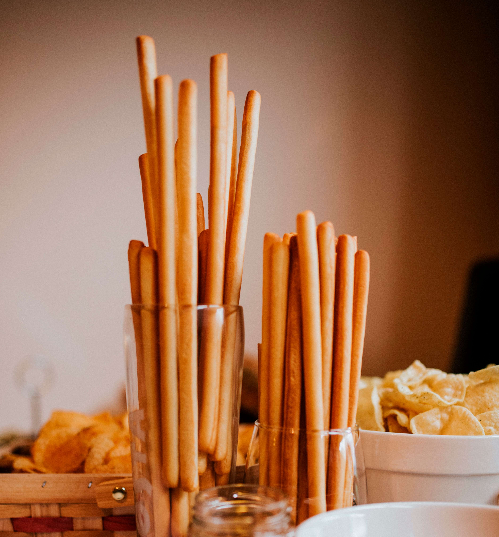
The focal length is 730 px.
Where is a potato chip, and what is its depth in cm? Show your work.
Pixel: (446, 422)
Edge pixels: (410, 422), (479, 422)
Apparent size = 479 - 410 = 69 px
Real size ~ 5.2 cm
Depth = focal length * real size / apparent size = 730 * 5.2 / 69 = 55.0 cm
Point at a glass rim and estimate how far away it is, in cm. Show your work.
Pixel: (186, 306)
Edge pixels: (124, 306), (241, 307)
Apparent size = sqrt((241 - 124)**2 + (307 - 306)**2) = 117 px
Real size ~ 7.3 cm
Depth = focal length * real size / apparent size = 730 * 7.3 / 117 = 45.5 cm
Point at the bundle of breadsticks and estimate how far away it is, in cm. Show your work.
Pixel: (310, 361)
Edge pixels: (301, 520), (312, 213)
Apparent size = sqrt((312 - 301)**2 + (520 - 213)**2) = 307 px
Real size ~ 19.3 cm
Depth = focal length * real size / apparent size = 730 * 19.3 / 307 = 45.9 cm
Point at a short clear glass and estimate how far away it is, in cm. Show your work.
Pixel: (296, 467)
Edge pixels: (247, 452), (364, 481)
Apparent size = sqrt((364 - 247)**2 + (481 - 452)**2) = 121 px
Real size ~ 7.5 cm
Depth = focal length * real size / apparent size = 730 * 7.5 / 121 = 45.2 cm
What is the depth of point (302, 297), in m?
0.444
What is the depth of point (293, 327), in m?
0.455
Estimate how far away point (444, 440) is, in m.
0.508
